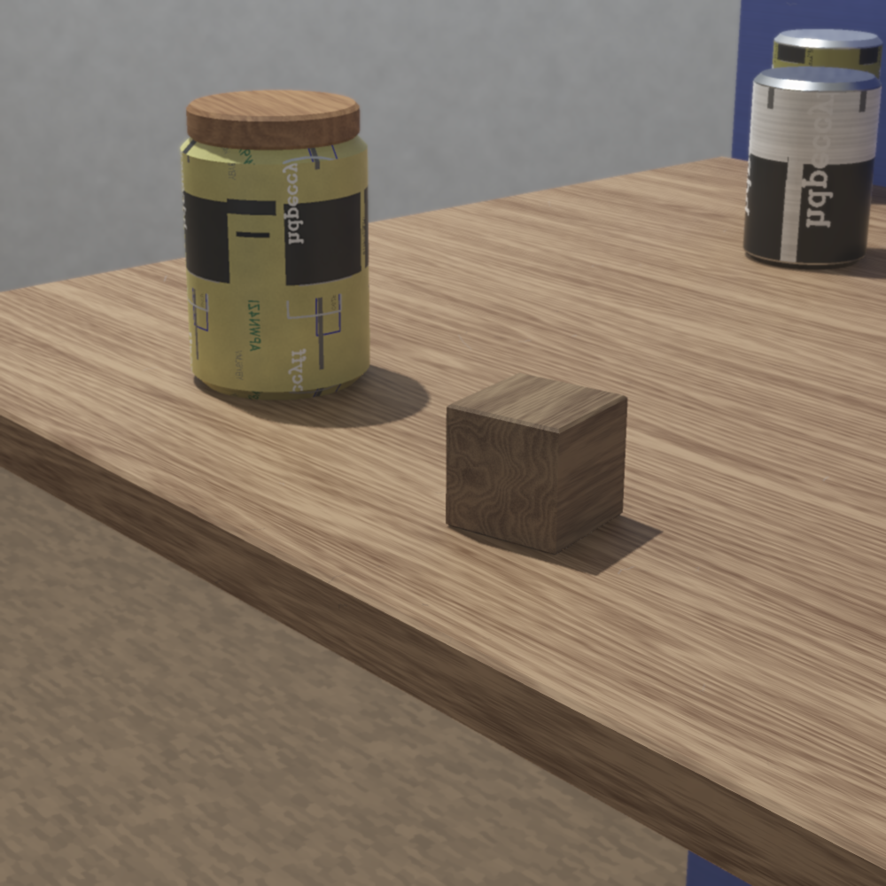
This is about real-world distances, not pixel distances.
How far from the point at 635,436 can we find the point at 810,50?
523mm

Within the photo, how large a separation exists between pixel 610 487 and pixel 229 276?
0.718 feet

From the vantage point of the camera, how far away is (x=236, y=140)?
0.755 m

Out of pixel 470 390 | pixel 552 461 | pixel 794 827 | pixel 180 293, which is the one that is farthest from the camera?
pixel 180 293

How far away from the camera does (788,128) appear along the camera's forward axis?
3.285 feet

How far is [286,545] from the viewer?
2.100 ft

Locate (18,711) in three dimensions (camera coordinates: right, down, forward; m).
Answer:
(-0.579, 0.366, 2.356)

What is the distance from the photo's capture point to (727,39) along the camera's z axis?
386.2 cm

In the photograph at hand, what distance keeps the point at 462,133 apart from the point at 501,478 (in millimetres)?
3447

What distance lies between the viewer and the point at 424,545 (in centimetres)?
64.1

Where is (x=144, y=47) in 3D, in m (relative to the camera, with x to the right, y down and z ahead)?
(-0.693, -0.920, 4.022)

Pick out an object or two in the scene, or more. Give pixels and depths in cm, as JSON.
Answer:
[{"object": "block", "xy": [535, 462], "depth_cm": 62.4}]

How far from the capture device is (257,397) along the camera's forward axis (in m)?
0.795

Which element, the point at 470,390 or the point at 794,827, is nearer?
the point at 794,827

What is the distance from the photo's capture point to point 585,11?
12.722 feet

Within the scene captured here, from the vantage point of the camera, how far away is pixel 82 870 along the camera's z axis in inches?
78.93

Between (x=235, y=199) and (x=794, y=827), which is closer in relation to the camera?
(x=794, y=827)

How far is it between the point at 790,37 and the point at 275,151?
55.3 cm
